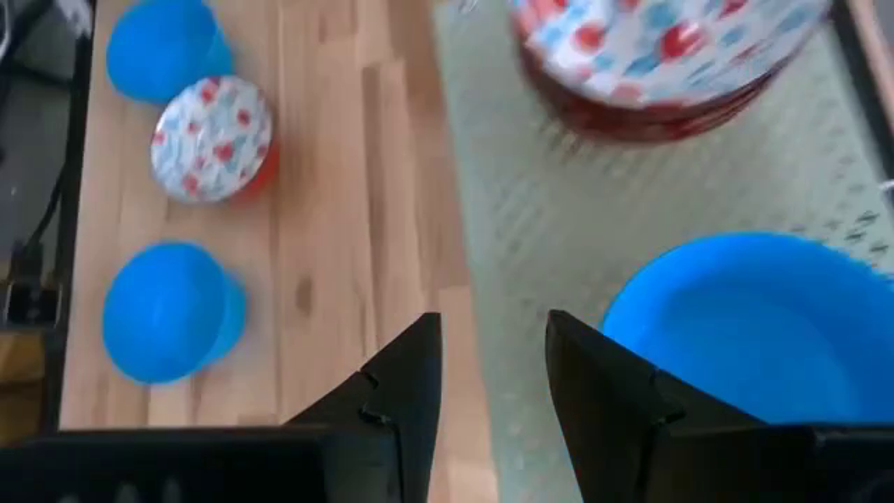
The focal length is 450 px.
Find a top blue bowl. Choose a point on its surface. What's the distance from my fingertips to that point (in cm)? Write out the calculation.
Where the fingertips would meet: pixel (500, 331), depth: about 10.9 cm
Top blue bowl: pixel (169, 50), depth: about 48.1 cm
Forward = object depth - fingertip depth = 48.1 - 10.9 = 37.2 cm
Right of the fingertips: about -31.9 cm
Down from the fingertips: about -23.7 cm
Distance = sqrt(forward^2 + right^2 + down^2) = sqrt(37.2^2 + (-31.9)^2 + (-23.7)^2) = 54.4 cm
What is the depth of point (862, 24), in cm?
37.3
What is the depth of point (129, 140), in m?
0.478
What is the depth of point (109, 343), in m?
0.382
